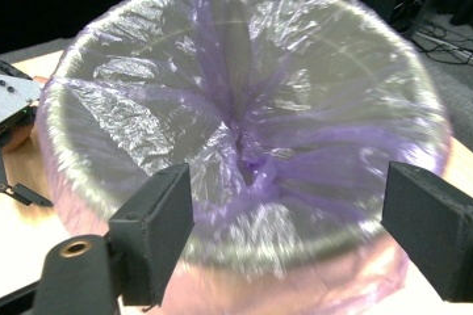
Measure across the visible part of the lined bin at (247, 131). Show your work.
Real span: about 19.6 cm
Opposite edges: (42, 157), (447, 157)
Span in pixels = 447 - 42 = 405 px
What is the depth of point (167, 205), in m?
0.075
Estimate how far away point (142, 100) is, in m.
0.179
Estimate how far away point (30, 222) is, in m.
0.303
